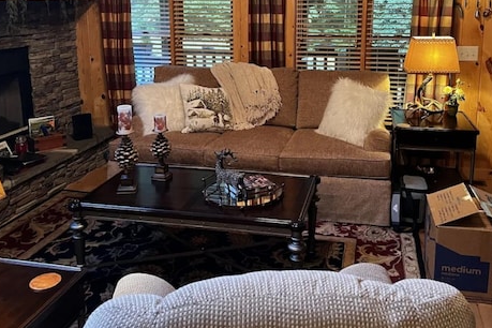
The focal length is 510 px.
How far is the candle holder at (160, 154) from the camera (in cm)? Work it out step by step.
Endpoints: (160, 132), (161, 182)
Real span ≈ 28.7 cm
Span in the image = √((161 − 160)² + (182 − 132)²) = 50 px
Depth = focal length × real span ÷ span in the image = 510 × 28.7 ÷ 50 = 292.7 cm
